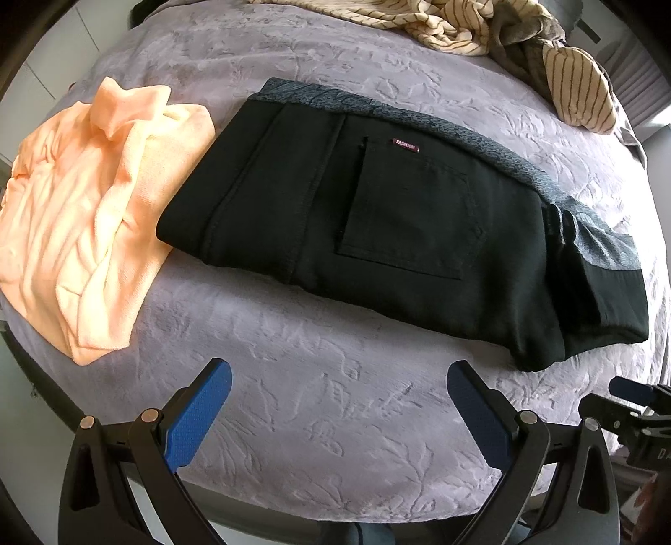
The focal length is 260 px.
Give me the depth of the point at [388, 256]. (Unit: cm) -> 17.0 centimeters.
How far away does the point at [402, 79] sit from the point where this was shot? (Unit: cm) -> 22.2 centimeters.
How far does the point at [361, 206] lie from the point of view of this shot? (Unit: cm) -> 17.3 centimeters.
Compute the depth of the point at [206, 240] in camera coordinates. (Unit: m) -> 0.148 meters.
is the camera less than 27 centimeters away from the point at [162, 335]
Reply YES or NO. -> YES.
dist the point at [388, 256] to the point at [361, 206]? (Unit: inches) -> 1.5 inches.
